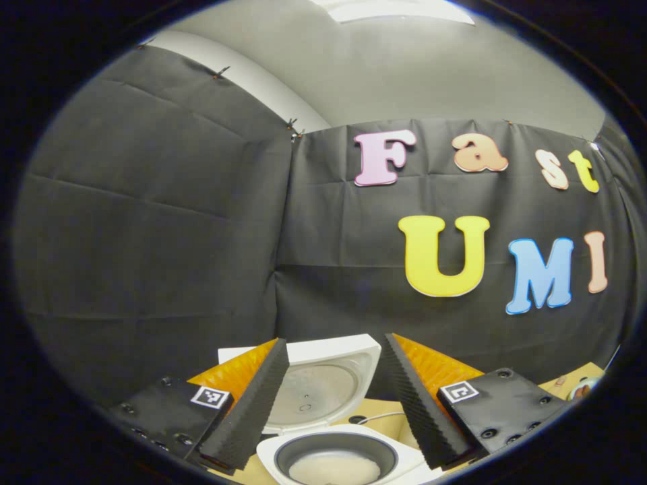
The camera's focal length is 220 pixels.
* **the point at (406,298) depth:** 71.1 cm
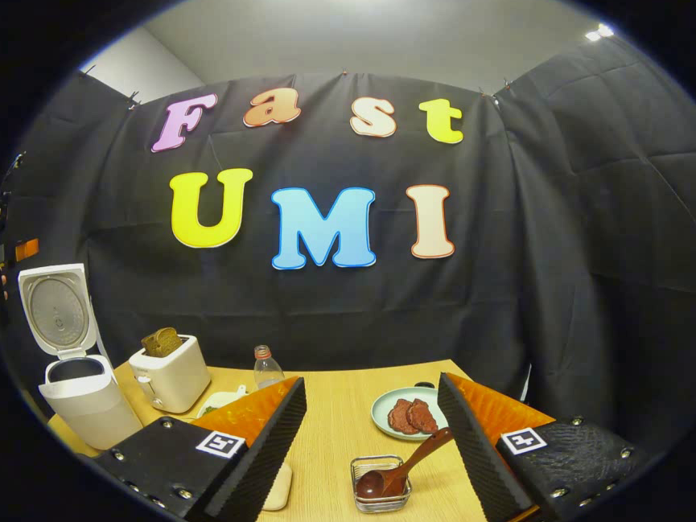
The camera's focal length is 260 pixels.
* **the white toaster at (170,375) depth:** 41.6 cm
